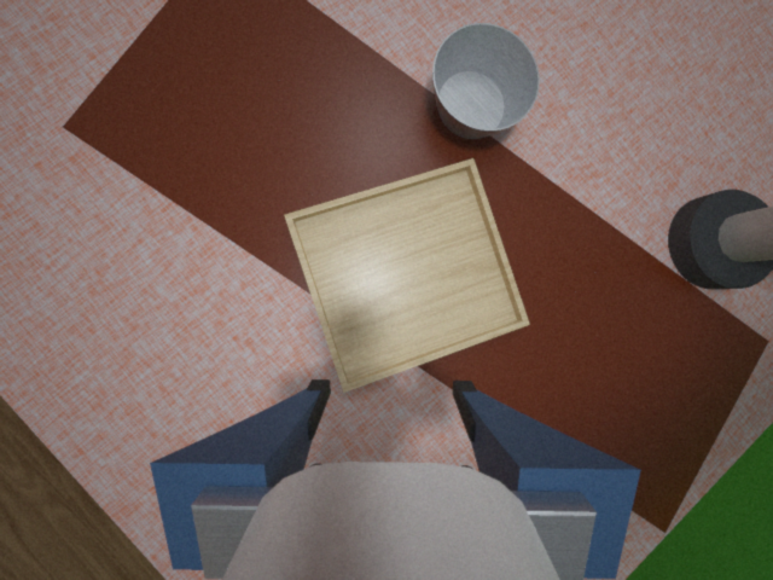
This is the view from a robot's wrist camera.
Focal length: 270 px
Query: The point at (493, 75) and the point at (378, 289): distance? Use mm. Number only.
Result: 216
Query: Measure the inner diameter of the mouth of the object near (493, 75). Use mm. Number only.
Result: 84
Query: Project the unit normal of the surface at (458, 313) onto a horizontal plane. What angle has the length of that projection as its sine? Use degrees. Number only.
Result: 0
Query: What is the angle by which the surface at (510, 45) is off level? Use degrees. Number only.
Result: 72
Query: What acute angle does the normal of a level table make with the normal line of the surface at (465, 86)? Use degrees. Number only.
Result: 0
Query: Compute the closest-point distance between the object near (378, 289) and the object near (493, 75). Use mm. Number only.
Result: 17
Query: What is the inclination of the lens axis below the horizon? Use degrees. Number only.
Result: 85
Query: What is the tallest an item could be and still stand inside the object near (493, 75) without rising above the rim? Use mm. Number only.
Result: 30
